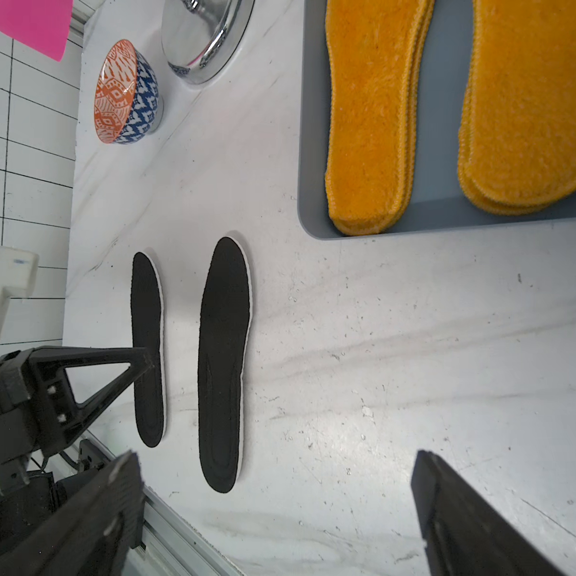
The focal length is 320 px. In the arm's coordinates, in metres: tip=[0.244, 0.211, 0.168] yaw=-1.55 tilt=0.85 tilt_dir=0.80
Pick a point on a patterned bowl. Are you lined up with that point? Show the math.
Patterned bowl: at (128, 116)
Going straight down, the gripper lands at: (425, 390)
Offset right in the image ≈ -0.308 m
Offset up in the image ≈ 0.267 m
Image right, in the arm's axes = (cos(yaw), sin(yaw)) = (cos(-1.55), sin(-1.55)) = (0.021, -1.000)
Image up, in the arm's axes = (-sin(yaw), cos(yaw)) = (1.000, 0.021)
Move = offset right * image right + offset up * image up = -0.308 * (0.021, -1.000) + 0.267 * (1.000, 0.021) = (0.261, 0.314) m
New position = tip + move = (0.244, 0.211) + (0.261, 0.314) = (0.505, 0.525) m
Distance to move = sqrt(0.261^2 + 0.314^2) = 0.408 m
Lined up (within 0.02 m)? 0.408 >= 0.02, so no
